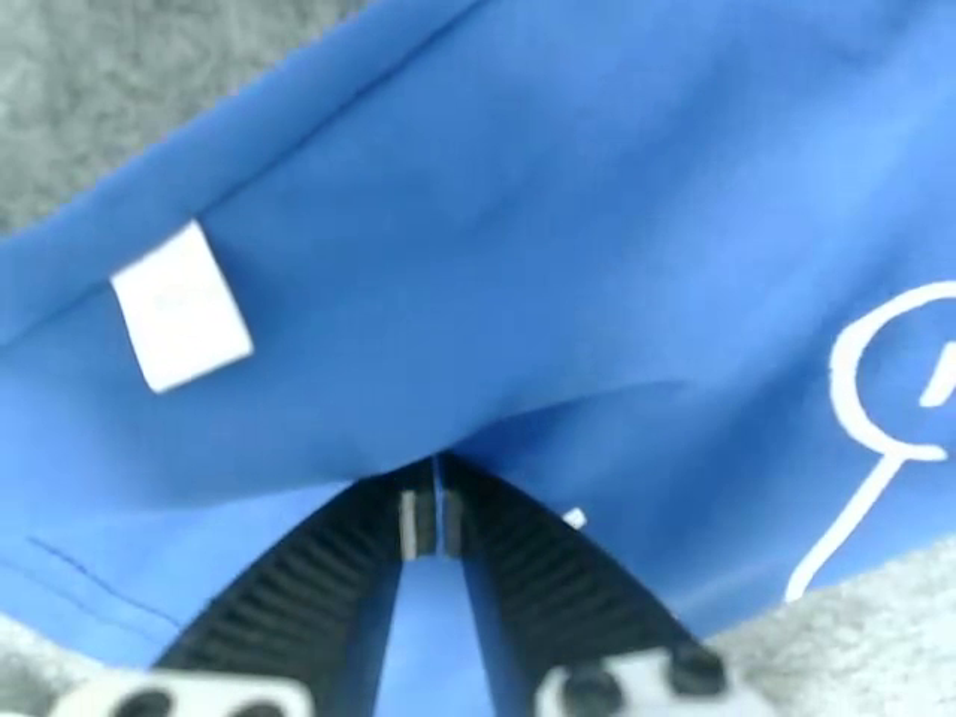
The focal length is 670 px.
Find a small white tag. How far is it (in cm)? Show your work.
Location: (187, 329)
Endpoints: (151, 251), (204, 373)
Apparent size = sqrt((204 - 151)^2 + (373 - 251)^2) = 133 px
Physical size: about 2.0 cm
Distance from the camera = focal length * physical size / apparent size = 670 * 2.0 / 133 = 10.1 cm
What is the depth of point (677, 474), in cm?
12.5
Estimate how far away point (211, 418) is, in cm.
11.0
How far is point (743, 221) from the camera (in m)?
0.103
